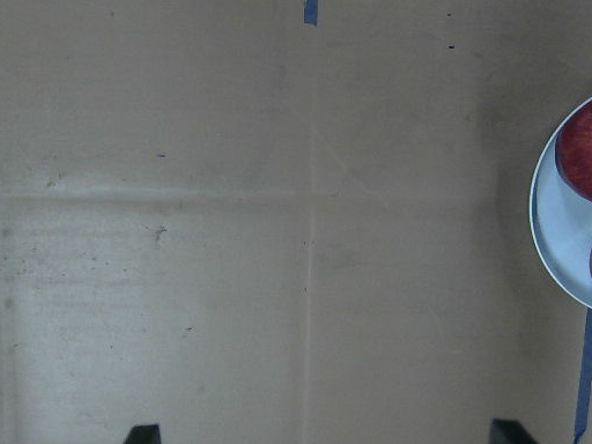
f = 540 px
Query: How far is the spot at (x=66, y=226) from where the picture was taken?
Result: ~16.7 inches
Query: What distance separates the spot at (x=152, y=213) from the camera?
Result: ~16.7 inches
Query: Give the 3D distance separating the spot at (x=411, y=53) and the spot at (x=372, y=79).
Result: ~1.3 inches
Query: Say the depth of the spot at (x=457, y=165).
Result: ~16.7 inches
